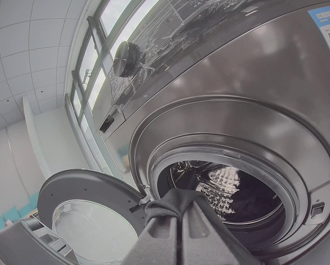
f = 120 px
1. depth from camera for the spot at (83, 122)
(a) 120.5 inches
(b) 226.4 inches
a
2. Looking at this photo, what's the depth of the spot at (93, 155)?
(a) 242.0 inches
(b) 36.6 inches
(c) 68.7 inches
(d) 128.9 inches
d
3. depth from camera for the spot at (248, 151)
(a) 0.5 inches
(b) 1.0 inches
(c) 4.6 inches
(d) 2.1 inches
c
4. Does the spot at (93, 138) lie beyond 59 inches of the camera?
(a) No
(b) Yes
b
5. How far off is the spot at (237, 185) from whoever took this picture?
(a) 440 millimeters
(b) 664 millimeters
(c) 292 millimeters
a
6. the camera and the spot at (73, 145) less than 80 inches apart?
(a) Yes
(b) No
b
